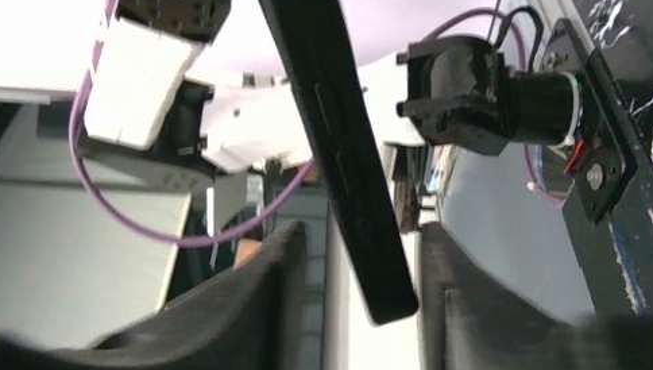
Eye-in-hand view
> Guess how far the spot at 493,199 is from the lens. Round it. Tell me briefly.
Approximately 0.73 metres.
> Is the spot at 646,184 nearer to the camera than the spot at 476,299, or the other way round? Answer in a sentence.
The spot at 476,299 is nearer.
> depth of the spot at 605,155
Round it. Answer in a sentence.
It's 0.42 metres away.
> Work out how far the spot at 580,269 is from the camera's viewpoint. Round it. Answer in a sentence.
It's about 0.46 metres away.
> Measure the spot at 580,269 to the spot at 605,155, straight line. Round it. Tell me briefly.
Around 0.10 metres.
